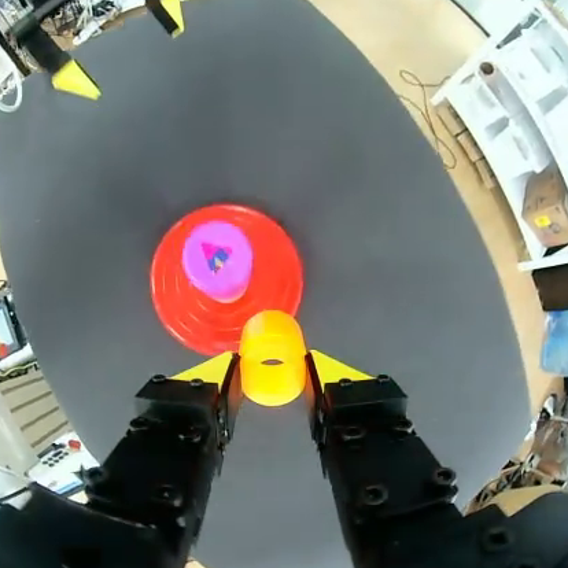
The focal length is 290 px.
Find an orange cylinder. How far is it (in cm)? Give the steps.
Pixel: (270, 357)
Edge pixels: (240, 358), (305, 358)
Size in the image = 305 − 240 = 65 px
Actual size ≈ 2.3 cm
Distance from the camera = focal length × actual size ÷ size in the image = 290 × 2.3 ÷ 65 = 10.3 cm
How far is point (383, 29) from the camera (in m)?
1.42
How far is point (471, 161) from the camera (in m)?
1.33
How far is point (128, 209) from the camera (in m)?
0.32
